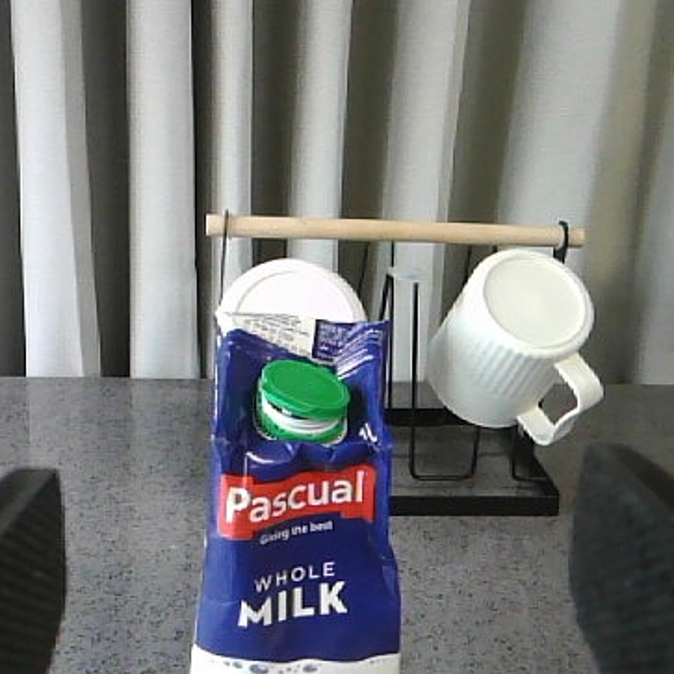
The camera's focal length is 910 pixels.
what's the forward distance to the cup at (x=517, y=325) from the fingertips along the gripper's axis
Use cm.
That'd be 39.1 cm.
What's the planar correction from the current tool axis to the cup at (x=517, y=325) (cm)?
It's 11.0 cm right and 13.4 cm down in the gripper's frame.
